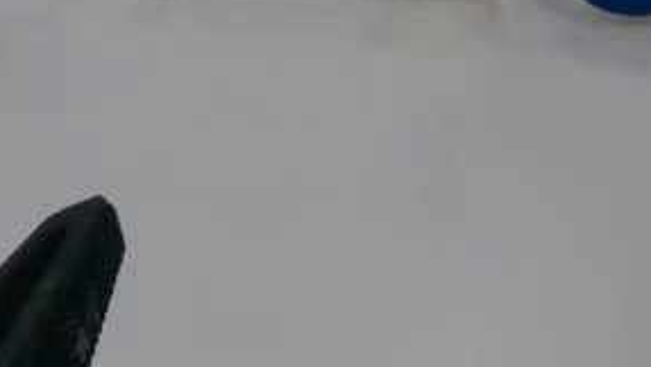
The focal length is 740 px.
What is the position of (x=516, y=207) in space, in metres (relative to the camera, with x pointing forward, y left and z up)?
(0.357, -0.093, -0.012)

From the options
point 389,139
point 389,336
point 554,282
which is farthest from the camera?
point 389,139

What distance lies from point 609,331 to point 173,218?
0.201 m

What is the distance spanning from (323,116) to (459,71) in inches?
3.86

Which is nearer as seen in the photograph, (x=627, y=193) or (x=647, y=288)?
(x=647, y=288)

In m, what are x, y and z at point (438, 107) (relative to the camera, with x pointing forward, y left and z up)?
(0.427, -0.066, 0.043)

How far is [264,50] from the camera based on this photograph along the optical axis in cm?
47.7

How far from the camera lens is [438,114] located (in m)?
0.423

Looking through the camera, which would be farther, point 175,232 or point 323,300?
point 175,232

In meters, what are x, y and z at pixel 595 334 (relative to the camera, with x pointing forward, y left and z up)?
(0.294, -0.111, -0.062)

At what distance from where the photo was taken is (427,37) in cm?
49.4

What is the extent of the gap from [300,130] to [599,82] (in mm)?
189

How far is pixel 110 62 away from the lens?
1.524 ft

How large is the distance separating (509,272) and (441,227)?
4.0 cm

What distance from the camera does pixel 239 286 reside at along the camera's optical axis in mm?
314

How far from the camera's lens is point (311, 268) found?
323 millimetres

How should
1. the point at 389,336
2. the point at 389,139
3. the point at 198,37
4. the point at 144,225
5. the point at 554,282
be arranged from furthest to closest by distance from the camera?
the point at 198,37
the point at 389,139
the point at 144,225
the point at 554,282
the point at 389,336

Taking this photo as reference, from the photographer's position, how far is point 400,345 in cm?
28.9

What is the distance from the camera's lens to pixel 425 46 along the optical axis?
48.5cm

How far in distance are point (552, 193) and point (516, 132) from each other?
5.4 centimetres

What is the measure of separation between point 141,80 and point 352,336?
9.07 inches

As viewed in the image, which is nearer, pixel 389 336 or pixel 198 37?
pixel 389 336

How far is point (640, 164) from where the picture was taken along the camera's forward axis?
0.387 metres
